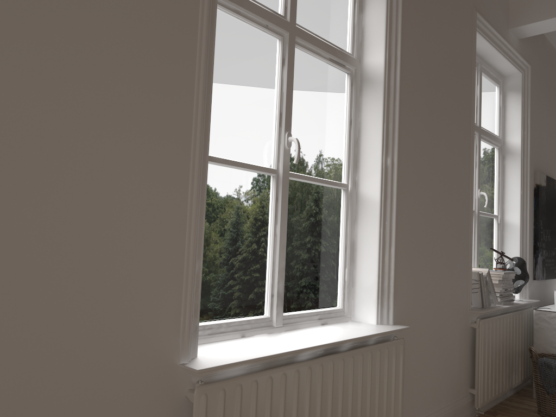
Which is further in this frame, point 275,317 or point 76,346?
point 275,317

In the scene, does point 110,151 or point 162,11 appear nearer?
point 110,151

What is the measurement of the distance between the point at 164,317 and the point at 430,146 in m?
1.83

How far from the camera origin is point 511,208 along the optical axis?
3956mm

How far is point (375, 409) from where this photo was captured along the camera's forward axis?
205cm

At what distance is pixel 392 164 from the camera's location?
2345 millimetres

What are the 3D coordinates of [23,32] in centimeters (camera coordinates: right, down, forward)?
(-58, -40, 110)

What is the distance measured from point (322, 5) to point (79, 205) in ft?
5.27

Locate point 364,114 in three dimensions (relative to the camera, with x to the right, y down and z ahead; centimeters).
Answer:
(43, -47, 241)

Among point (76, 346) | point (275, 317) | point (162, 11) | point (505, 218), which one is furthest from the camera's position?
point (505, 218)

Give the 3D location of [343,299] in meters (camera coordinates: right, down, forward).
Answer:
(0.32, 0.44, 2.35)

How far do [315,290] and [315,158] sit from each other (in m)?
0.61

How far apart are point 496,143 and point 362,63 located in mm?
2024

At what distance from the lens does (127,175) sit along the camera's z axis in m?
1.29

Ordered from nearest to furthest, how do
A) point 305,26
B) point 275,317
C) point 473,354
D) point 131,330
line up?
point 131,330
point 275,317
point 305,26
point 473,354

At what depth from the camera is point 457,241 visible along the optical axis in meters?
2.89

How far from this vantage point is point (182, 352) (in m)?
1.41

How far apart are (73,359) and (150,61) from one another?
0.81 m

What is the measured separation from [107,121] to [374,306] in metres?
1.53

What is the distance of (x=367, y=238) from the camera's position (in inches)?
92.2

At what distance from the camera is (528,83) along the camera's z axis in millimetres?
4003

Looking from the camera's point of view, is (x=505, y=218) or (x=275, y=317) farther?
(x=505, y=218)

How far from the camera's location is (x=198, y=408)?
53.7 inches
